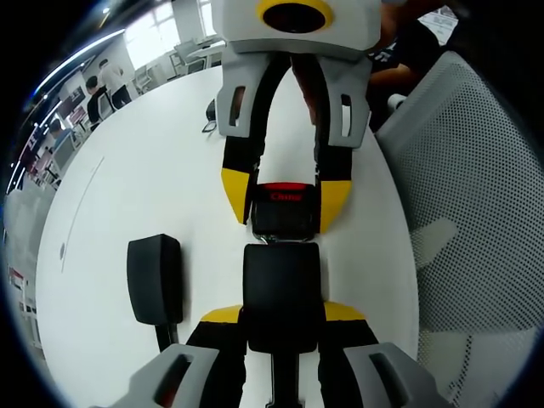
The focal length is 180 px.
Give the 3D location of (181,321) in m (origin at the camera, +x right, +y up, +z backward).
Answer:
(-0.084, -0.091, -0.117)

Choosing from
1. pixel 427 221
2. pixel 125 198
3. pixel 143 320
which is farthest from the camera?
pixel 125 198

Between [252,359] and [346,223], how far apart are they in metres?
0.140

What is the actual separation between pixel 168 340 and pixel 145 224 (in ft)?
0.418

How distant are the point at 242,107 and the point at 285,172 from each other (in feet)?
0.296

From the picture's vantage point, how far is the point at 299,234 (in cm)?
13.2

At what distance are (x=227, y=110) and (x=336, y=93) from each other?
0.229 ft

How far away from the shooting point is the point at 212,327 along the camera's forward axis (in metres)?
0.071

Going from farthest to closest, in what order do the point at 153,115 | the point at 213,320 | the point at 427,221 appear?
the point at 153,115 → the point at 427,221 → the point at 213,320

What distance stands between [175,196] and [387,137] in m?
0.271

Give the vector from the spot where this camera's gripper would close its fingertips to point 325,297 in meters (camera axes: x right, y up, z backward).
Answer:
(0.032, -0.005, -0.010)

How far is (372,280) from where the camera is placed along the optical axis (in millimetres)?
128

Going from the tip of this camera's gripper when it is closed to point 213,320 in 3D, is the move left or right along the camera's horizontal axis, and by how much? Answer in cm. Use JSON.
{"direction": "left", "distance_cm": 3.8}

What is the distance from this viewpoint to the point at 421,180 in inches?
5.86

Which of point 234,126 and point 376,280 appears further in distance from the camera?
point 376,280

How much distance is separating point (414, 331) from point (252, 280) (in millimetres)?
152

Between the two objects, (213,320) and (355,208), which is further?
(355,208)

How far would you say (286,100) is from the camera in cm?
25.0

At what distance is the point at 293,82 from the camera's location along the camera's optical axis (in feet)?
0.952

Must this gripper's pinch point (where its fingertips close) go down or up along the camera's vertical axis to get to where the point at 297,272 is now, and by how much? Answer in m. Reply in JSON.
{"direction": "up", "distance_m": 0.024}

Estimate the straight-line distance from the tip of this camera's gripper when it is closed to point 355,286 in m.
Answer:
0.059

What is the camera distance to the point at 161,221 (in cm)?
16.4

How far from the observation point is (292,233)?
0.433ft

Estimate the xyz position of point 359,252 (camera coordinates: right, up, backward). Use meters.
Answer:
(0.067, -0.032, -0.140)

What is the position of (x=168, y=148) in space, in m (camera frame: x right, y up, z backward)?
(-0.167, 0.101, -0.220)

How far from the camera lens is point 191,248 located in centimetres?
14.9

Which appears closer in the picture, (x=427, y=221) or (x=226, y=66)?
(x=226, y=66)
